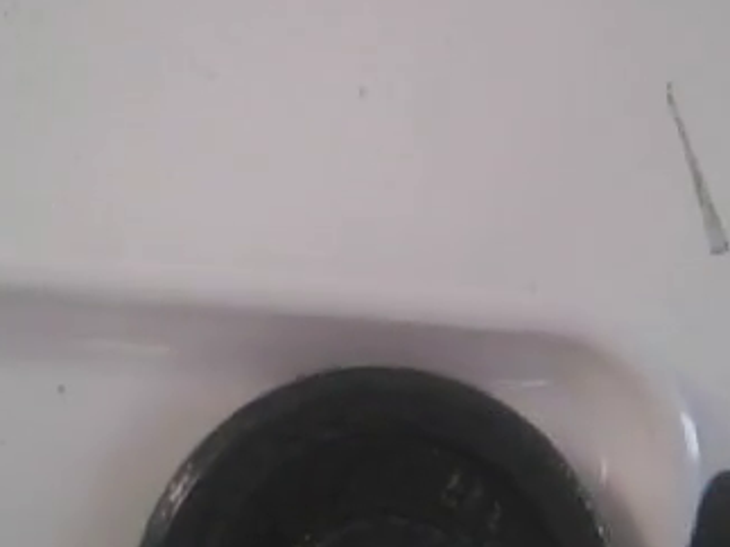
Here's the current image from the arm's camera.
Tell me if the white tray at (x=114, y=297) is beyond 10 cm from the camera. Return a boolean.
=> True
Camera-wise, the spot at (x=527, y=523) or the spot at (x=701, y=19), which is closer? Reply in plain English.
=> I'd say the spot at (x=527, y=523).
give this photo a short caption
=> dark round object in a white recess
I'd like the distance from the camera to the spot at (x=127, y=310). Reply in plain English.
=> Somewhere near 22.0 cm.
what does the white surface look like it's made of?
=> smooth, glossy plastic or enamel
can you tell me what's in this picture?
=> a blurry close-up of a dark, round object sitting in a shallow white recess with rounded corners, with a thin greyish sliver or mark on the white surface nearby.
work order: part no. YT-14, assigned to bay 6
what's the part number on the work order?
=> YT-14
